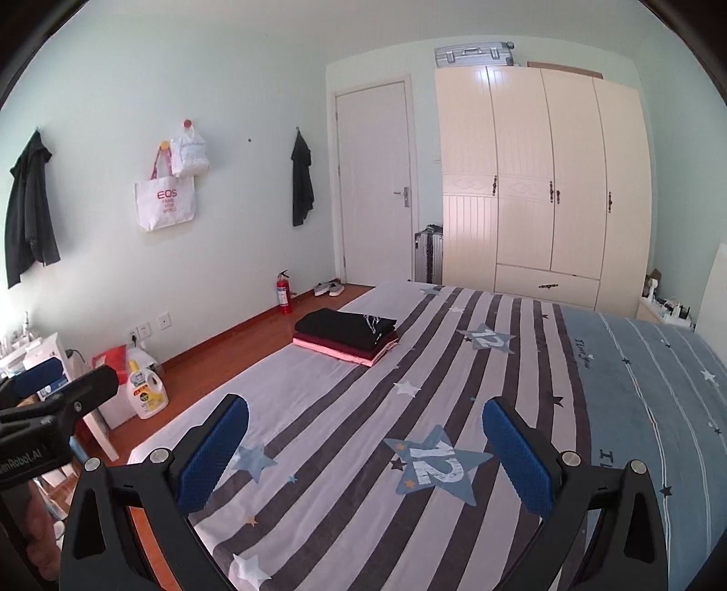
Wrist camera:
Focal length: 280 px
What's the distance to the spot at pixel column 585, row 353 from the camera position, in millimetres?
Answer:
675mm
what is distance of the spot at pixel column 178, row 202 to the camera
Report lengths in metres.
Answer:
1.329m
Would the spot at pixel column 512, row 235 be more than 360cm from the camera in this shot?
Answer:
No
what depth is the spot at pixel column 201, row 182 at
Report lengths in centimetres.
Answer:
149.0cm
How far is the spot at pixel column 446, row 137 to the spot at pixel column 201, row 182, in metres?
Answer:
1.655m
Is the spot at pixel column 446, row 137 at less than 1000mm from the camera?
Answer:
No
